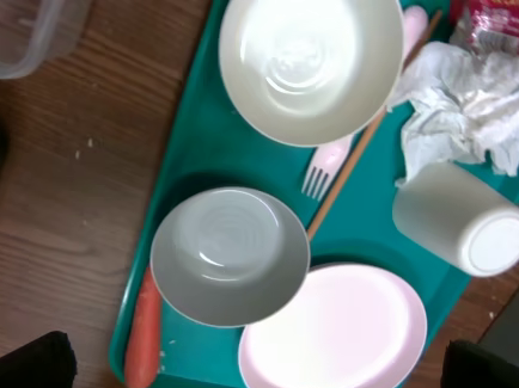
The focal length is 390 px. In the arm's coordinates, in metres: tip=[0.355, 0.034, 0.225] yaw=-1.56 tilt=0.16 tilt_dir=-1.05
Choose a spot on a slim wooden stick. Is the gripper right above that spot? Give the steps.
Slim wooden stick: at (334, 190)
Going straight down, the gripper lands at: (218, 151)
Offset right in the picture: about 0.096 m
Offset up in the picture: about -0.033 m
Picture right, in the arm's axes = (cos(yaw), sin(yaw)) = (cos(-1.56), sin(-1.56)) = (0.011, -1.000)
Picture up, in the arm's axes = (-sin(yaw), cos(yaw)) = (1.000, 0.011)
Move = offset right * picture right + offset up * picture up = 0.096 * (0.011, -1.000) + (-0.033) * (1.000, 0.011) = (-0.032, -0.096) m
Target = tip + move = (0.355, 0.034) + (-0.032, -0.096) = (0.323, -0.062) m
Length of the move = sqrt((-0.032)^2 + (-0.096)^2) = 0.101 m
Lined up (within 0.02 m)? 0.101 >= 0.02, so no
